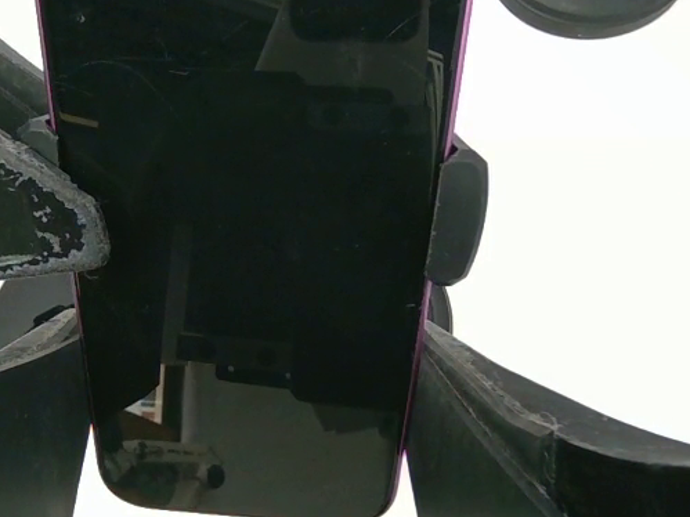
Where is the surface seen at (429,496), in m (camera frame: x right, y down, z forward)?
(0.016, 0.048, 0.123)

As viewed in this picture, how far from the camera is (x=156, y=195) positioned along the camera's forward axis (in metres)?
0.104

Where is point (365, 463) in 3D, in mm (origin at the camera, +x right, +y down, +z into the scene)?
(4, 43, 126)

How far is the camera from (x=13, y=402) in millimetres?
87

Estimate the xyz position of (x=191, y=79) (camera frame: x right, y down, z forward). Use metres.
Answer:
(-0.026, -0.030, 0.097)

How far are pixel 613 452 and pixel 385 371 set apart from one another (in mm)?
50

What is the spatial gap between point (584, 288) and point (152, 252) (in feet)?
0.870

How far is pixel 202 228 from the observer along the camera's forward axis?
0.349 ft

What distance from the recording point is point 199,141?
0.101 metres

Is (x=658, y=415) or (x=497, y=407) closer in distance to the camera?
(x=497, y=407)

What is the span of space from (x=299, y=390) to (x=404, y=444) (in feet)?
0.086

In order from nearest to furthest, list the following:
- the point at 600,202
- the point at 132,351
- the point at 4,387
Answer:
the point at 4,387, the point at 132,351, the point at 600,202

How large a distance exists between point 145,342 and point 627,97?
0.318 meters

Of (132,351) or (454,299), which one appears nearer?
(132,351)

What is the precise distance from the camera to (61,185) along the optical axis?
9.6cm

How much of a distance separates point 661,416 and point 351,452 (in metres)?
0.236

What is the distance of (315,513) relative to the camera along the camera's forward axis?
13.1cm

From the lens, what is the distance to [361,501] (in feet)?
0.426

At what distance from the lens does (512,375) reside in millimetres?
112

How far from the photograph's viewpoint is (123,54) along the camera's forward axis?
0.095 m

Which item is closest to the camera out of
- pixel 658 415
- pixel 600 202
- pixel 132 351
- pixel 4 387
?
pixel 4 387

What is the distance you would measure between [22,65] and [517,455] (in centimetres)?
12.0
